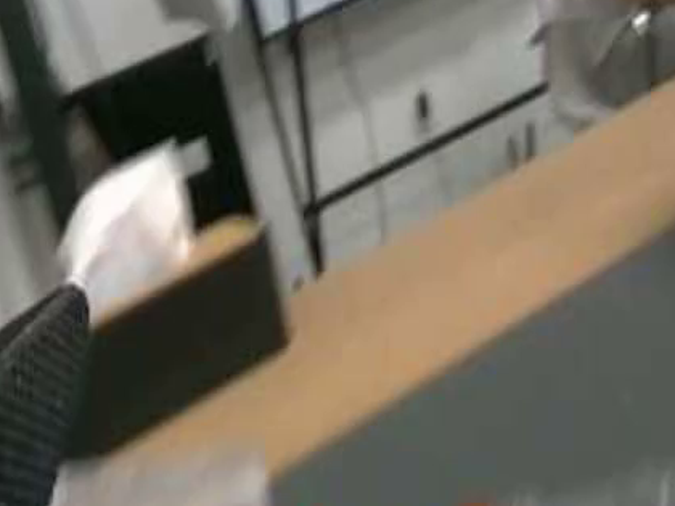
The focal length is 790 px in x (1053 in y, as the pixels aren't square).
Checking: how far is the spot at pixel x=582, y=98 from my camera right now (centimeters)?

approximately 205.9 cm

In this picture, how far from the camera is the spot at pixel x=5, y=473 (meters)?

approximately 0.096 m

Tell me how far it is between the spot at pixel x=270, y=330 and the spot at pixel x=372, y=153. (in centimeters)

approximately 234.4 cm

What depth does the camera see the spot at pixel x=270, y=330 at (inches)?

approximately 25.0 in

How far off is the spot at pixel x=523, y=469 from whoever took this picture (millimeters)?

approximately 427 mm

